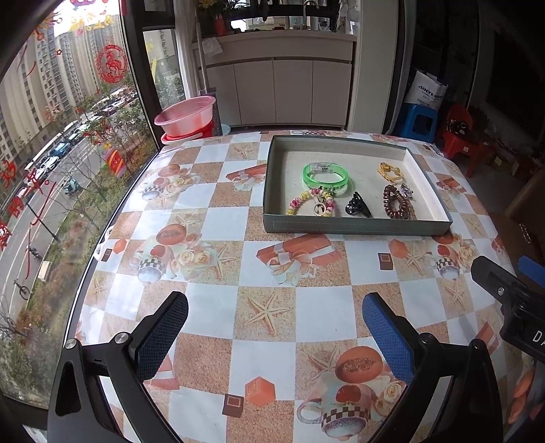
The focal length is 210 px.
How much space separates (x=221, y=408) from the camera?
15.3 centimetres

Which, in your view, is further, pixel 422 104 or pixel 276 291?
pixel 422 104

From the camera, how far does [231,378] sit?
17.5 centimetres

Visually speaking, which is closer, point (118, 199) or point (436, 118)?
point (118, 199)

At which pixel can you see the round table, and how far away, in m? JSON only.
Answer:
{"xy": [211, 222], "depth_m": 0.302}

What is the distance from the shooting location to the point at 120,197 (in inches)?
36.28

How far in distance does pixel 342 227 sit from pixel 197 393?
0.27 meters

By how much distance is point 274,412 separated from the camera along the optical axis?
0.496 feet

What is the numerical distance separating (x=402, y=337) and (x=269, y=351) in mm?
161

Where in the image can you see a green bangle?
[325,176]

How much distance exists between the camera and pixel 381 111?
1.25m

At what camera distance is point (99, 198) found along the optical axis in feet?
2.49

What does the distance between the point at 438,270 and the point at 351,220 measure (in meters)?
0.16

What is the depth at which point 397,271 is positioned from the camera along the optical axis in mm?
239

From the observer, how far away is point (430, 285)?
22.1 cm

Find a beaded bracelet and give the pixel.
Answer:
[312, 203]

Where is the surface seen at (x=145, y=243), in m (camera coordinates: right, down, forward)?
(-0.202, 0.016, 0.284)

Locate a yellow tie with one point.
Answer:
(390, 170)

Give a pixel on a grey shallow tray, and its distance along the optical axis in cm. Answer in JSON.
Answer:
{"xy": [354, 227], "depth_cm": 26.3}

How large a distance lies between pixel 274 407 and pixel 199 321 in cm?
12.5

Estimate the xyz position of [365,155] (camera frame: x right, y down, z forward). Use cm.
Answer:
(19.0, -16.2, 39.1)

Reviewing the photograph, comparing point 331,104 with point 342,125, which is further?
point 342,125
